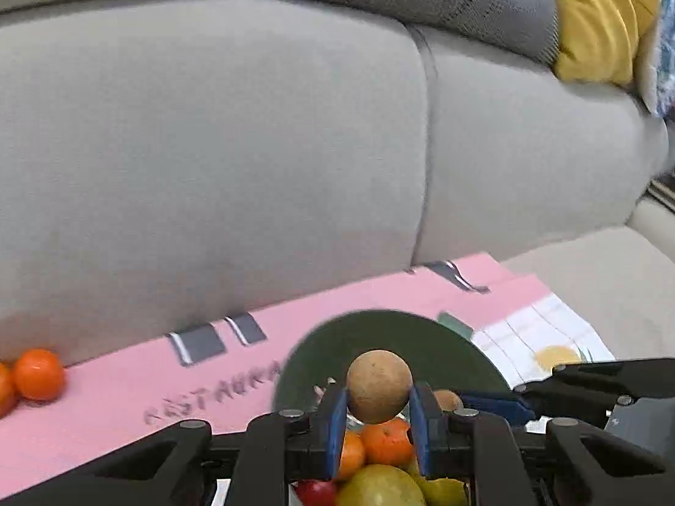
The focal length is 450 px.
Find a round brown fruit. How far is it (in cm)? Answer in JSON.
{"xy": [379, 378], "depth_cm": 14.0}
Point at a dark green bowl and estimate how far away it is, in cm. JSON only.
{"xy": [443, 359], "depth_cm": 33.9}
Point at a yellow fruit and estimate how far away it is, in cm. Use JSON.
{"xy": [379, 491], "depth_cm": 25.8}
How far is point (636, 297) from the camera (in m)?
0.649
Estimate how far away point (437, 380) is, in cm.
34.5
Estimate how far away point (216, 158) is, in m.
0.318
